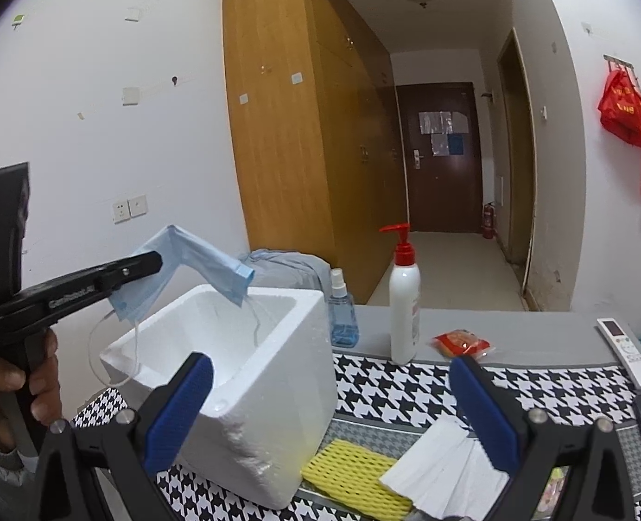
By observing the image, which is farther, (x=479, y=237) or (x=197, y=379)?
(x=479, y=237)

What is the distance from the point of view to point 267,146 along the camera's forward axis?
4.905 feet

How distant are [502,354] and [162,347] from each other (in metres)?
0.463

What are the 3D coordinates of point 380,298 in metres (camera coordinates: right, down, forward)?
(0.462, 0.295, 2.154)

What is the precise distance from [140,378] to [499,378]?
41.5 cm

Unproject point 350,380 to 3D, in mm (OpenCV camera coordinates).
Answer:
(42, 168, 373)

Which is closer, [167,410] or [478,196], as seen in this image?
[167,410]

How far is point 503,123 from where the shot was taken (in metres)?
2.167

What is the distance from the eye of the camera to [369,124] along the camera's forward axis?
2113 millimetres

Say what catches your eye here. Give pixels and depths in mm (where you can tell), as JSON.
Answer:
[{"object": "red packet", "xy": [460, 342], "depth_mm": 370}, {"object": "remote control", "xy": [625, 350]}, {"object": "pump bottle", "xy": [403, 309], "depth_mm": 356}, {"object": "mask", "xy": [200, 263], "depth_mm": 233}, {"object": "spray bottle", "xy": [342, 314], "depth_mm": 441}, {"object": "white foam box", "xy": [256, 375], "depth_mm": 175}]

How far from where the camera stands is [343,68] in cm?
158.4

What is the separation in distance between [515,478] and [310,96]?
1.543 metres

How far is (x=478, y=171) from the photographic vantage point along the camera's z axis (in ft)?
10.371

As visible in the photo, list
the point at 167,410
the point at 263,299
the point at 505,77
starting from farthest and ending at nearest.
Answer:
the point at 505,77
the point at 263,299
the point at 167,410

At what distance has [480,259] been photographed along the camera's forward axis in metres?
2.594

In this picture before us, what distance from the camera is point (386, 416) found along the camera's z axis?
11.83 inches

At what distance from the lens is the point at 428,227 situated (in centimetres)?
371.5

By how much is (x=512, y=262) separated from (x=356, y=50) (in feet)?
7.915
